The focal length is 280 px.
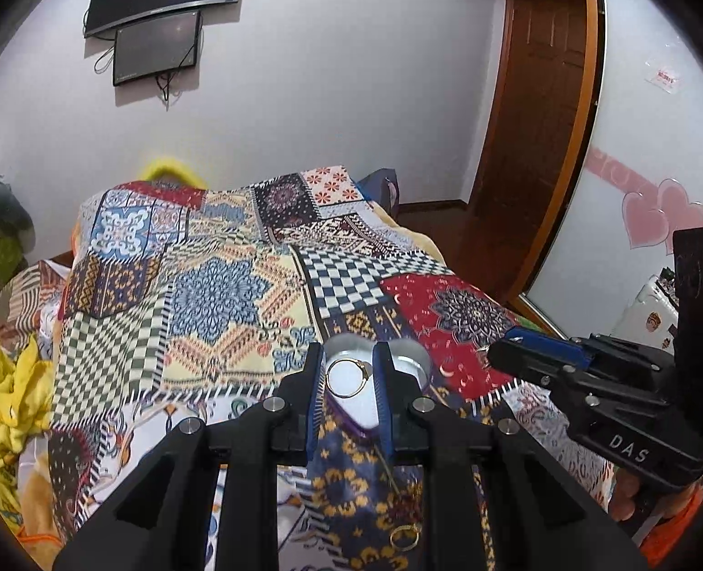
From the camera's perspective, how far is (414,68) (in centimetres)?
123.3

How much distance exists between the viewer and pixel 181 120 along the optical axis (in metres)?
0.930

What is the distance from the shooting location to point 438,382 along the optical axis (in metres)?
0.249

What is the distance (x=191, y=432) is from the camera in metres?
0.063

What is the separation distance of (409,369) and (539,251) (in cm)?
110.8

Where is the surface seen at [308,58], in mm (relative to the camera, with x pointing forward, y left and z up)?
(1003, 203, 1085)

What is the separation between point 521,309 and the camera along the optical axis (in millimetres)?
1163

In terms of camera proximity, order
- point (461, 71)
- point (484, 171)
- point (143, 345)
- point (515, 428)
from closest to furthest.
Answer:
point (515, 428) < point (143, 345) < point (461, 71) < point (484, 171)

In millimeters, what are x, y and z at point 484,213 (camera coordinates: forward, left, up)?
(1929, -1027, 551)

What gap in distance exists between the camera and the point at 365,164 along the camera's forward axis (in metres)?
1.546

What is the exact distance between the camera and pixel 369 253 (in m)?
0.495

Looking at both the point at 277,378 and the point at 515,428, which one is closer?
the point at 515,428

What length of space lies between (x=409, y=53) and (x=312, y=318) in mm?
1639

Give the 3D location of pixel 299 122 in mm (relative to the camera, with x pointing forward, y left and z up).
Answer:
(1213, 260, 815)

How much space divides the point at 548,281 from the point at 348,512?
1259 millimetres

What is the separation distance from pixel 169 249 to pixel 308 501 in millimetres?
473

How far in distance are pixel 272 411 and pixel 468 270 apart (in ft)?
5.287

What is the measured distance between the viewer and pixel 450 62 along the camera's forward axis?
1.272 m

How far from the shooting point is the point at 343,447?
0.200 m

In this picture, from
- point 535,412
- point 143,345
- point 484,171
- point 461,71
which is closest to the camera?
point 535,412

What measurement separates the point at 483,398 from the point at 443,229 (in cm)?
178.4

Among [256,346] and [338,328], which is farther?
[338,328]
